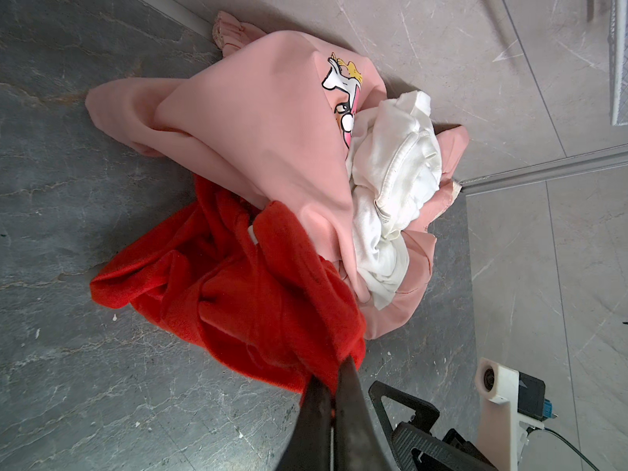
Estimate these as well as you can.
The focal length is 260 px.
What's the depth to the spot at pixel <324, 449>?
6.4 centimetres.
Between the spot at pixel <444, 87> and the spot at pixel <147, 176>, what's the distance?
39.7 centimetres.
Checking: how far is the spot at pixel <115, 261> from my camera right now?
20.7 centimetres.
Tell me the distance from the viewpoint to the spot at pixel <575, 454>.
53.6 centimetres.
